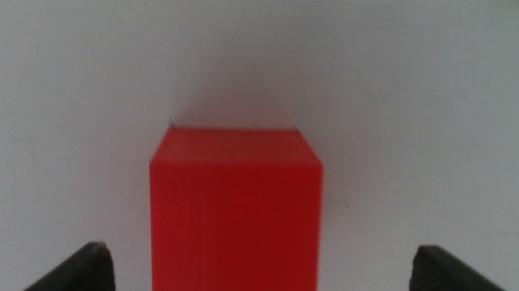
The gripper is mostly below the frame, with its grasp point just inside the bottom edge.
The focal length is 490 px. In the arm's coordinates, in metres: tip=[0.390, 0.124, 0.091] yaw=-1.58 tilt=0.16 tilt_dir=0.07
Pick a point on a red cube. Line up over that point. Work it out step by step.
Red cube: pixel (235, 224)
Going straight down, the gripper lands at: (260, 235)
Offset right in the picture ≈ -0.007 m
Offset up in the picture ≈ 0.004 m
Picture right, in the arm's axes = (cos(yaw), sin(yaw)) = (cos(-1.58), sin(-1.58)) = (-0.009, -1.000)
Picture up, in the arm's axes = (-sin(yaw), cos(yaw)) = (1.000, -0.009)
Move = offset right × picture right + offset up × picture up = -0.007 × (-0.009, -1.000) + 0.004 × (1.000, -0.009) = (0.004, 0.007) m
Target = tip + move = (0.390, 0.124) + (0.004, 0.007) = (0.394, 0.131) m
Length of the move = √(0.004² + 0.007²) = 0.008 m
Lined up already (within 0.02 m)? 0.008 < 0.02, so yes
